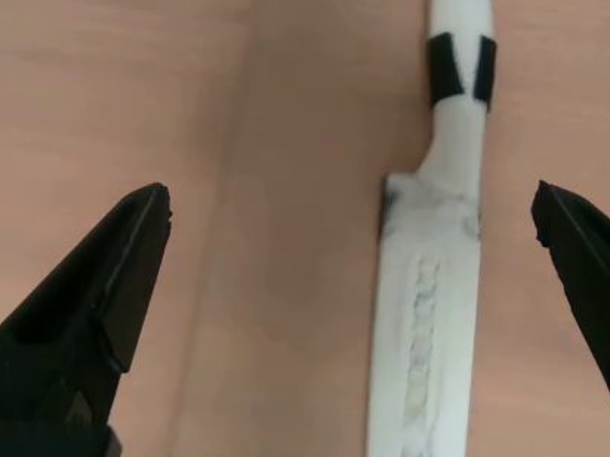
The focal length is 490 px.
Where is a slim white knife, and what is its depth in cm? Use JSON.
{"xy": [431, 284], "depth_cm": 22.7}
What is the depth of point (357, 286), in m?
0.24
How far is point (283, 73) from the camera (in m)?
0.26
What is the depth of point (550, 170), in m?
0.25
